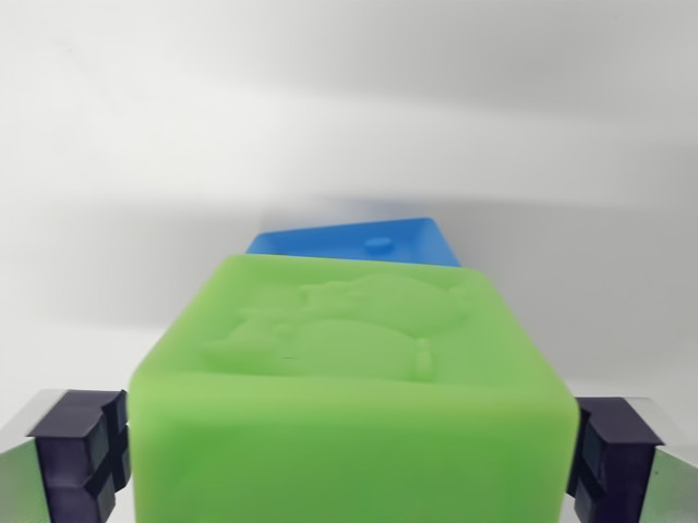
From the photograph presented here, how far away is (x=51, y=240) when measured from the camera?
16.8cm

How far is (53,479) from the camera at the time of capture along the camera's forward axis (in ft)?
0.30

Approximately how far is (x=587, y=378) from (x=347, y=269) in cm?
11.6

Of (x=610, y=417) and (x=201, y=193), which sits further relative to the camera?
(x=201, y=193)

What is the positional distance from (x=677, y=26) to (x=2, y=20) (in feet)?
0.60

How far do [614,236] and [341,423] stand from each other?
12.9 cm

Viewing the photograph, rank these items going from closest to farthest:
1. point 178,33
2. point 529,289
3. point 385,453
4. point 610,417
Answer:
point 385,453 → point 610,417 → point 178,33 → point 529,289

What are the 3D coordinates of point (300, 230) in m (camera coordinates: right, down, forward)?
(-0.017, -0.010, 0.165)

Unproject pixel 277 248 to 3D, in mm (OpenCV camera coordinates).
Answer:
(-22, -4, 152)

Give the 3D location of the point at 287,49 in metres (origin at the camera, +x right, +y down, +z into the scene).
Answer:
(-0.019, -0.059, 0.152)

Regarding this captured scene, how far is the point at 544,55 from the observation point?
0.15m

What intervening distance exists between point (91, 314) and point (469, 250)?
12.0 centimetres

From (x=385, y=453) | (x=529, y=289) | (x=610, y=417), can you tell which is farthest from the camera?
(x=529, y=289)

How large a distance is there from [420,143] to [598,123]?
0.05 m

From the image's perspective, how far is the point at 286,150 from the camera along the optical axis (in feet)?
0.53

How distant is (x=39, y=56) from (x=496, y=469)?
6.17 inches

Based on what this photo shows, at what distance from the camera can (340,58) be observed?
0.15 meters

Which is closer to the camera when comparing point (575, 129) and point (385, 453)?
point (385, 453)

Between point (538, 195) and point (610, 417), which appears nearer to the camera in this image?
point (610, 417)

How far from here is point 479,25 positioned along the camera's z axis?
0.15 m

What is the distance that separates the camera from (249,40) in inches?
5.95

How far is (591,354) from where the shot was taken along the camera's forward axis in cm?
17.8

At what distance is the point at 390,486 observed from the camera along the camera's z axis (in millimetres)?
72
